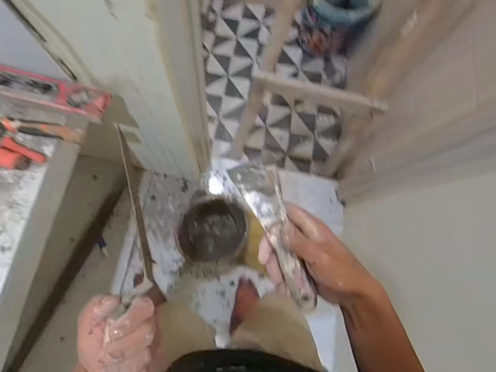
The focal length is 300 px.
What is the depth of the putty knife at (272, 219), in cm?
37.2
